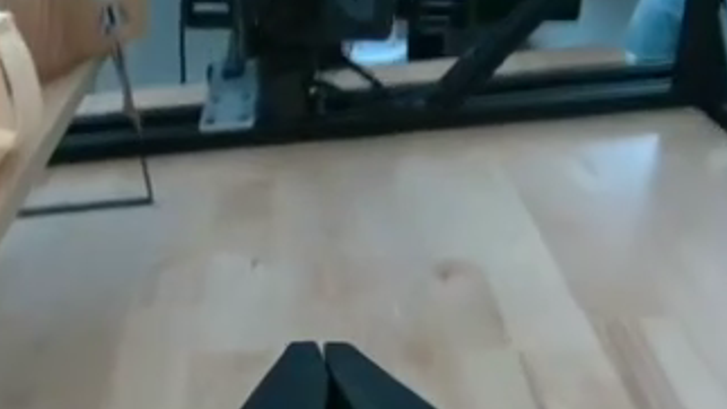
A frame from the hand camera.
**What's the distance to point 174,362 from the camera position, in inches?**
16.9 inches.

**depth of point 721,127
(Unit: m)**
0.667 meters.

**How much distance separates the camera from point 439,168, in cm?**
63.0 centimeters.

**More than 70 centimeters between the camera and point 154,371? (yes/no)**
No.

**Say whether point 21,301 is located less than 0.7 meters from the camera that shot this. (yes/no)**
Yes.

